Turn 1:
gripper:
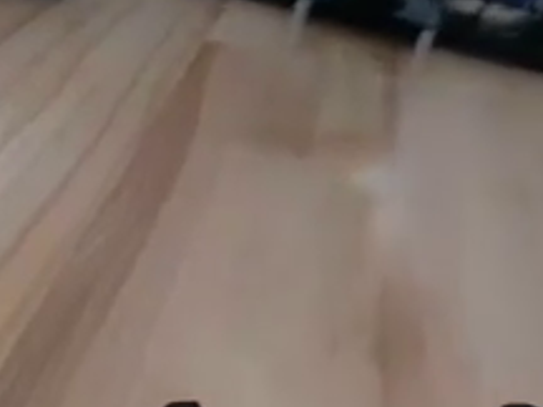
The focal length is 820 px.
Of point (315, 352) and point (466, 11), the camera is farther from point (466, 11).
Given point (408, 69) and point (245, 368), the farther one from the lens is point (408, 69).
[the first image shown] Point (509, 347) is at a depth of 14.4 inches.
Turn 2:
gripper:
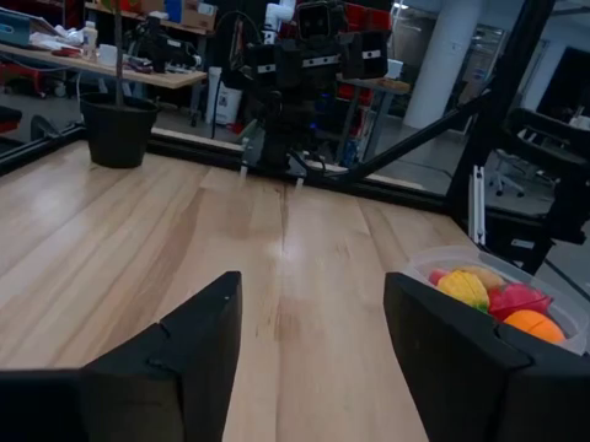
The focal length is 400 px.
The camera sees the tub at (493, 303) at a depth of 17.3 inches.
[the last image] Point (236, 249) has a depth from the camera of 19.3 inches.
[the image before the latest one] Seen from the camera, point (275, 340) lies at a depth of 13.3 inches.
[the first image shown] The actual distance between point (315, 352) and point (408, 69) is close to 15.0 inches.
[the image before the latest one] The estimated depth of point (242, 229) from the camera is 16.0 inches.
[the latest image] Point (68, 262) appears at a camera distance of 15.3 inches.
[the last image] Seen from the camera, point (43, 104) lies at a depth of 141.8 inches.
